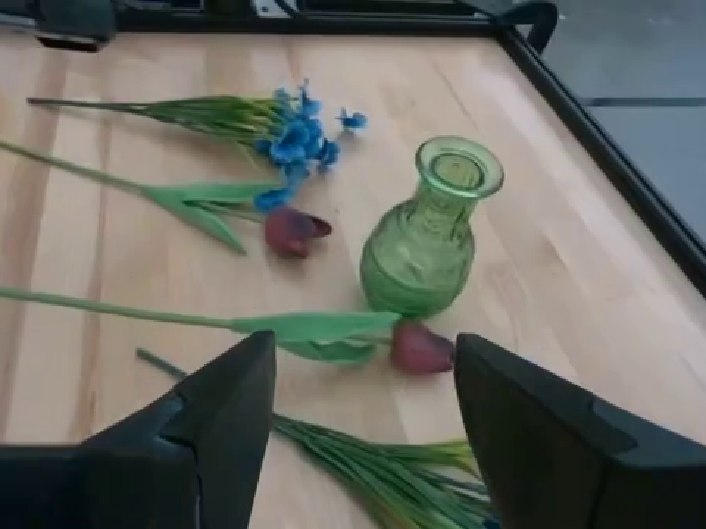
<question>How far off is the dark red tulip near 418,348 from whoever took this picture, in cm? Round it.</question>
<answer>Roughly 31 cm</answer>
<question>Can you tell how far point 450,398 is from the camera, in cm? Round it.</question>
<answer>Roughly 33 cm</answer>
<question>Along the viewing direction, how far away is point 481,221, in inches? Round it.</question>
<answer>Roughly 17 in</answer>
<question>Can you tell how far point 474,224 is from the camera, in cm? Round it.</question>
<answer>Roughly 43 cm</answer>
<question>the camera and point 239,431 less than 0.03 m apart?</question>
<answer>No</answer>
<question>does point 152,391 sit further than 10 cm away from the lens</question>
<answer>Yes</answer>
